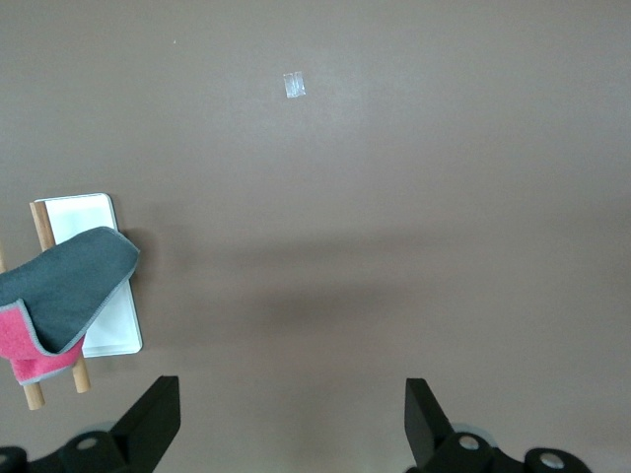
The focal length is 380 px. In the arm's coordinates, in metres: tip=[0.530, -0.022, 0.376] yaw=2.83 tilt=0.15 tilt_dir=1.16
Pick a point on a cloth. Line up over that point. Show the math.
Cloth: at (53, 296)
Where the gripper would land: (315, 221)
Gap right in the image ≈ -0.301 m
Gap up in the image ≈ -0.060 m
Image right, in the arm's axes = (cos(yaw), sin(yaw)) = (cos(2.83), sin(2.83)) = (-0.952, 0.307)
Image up, in the arm's axes = (-sin(yaw), cos(yaw)) = (-0.307, -0.952)
Move = gap right × image right + gap up × image up = -0.301 × (-0.952, 0.307) + (-0.060) × (-0.307, -0.952) = (0.305, -0.035) m
New position = tip + move = (0.530, -0.022) + (0.305, -0.035) = (0.835, -0.057) m
Distance to move = √(0.305² + (-0.035)²) = 0.307 m
Lined up to begin with (within 0.02 m)? 0.307 ≥ 0.02, so no
